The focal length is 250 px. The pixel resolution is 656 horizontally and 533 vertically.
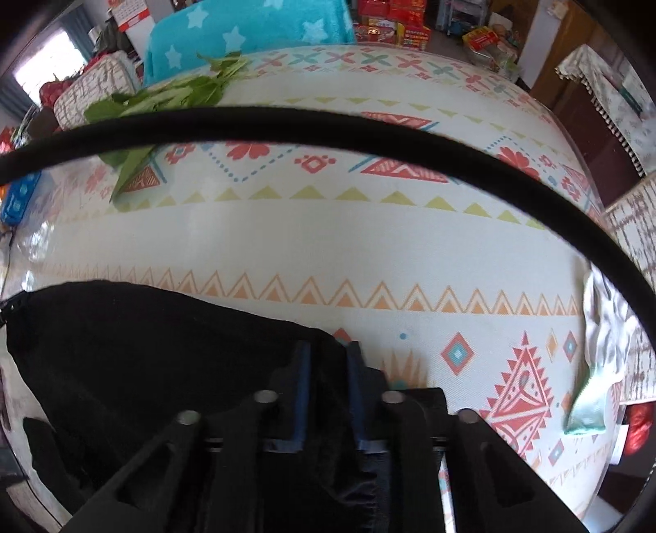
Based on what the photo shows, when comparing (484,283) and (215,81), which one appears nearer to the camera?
(484,283)

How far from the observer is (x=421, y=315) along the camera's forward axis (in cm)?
14.5

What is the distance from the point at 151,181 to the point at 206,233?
0.114 m

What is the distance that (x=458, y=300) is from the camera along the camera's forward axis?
0.145 m

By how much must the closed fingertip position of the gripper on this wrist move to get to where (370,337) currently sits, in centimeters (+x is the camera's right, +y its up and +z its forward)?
(2.6, 0.2, 1.5)

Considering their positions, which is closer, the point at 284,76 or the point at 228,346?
the point at 228,346

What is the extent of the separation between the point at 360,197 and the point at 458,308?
0.101 meters

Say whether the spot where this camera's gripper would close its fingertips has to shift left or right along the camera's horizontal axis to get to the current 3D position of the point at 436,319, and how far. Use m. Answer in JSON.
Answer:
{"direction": "right", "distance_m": 0.068}

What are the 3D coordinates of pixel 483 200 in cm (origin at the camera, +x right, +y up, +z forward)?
(12.6, 6.3, 16.5)

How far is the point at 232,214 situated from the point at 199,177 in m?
0.062

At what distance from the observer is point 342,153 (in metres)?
0.185

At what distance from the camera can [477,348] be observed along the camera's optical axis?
13.5 centimetres

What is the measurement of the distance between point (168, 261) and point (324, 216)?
12.5 cm

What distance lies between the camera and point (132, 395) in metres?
0.119

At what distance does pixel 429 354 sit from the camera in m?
0.138

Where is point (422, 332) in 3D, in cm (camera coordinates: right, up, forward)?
(5.9, -3.2, 14.2)

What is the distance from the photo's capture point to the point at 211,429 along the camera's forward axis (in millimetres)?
65

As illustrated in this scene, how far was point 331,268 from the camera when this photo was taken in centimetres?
15.8

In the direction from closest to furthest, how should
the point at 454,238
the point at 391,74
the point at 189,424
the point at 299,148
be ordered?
1. the point at 189,424
2. the point at 454,238
3. the point at 299,148
4. the point at 391,74

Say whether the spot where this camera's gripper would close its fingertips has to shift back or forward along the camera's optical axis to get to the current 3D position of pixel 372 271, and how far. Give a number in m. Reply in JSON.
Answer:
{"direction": "forward", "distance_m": 0.026}

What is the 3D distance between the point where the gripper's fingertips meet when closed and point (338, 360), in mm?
9

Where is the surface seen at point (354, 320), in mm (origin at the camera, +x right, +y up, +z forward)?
(18, -24, 148)

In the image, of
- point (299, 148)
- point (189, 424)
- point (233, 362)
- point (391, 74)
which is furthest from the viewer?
point (391, 74)

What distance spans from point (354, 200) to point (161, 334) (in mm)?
161

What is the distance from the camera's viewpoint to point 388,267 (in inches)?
6.11

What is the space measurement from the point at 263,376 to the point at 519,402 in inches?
6.78

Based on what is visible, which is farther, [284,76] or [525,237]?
[284,76]
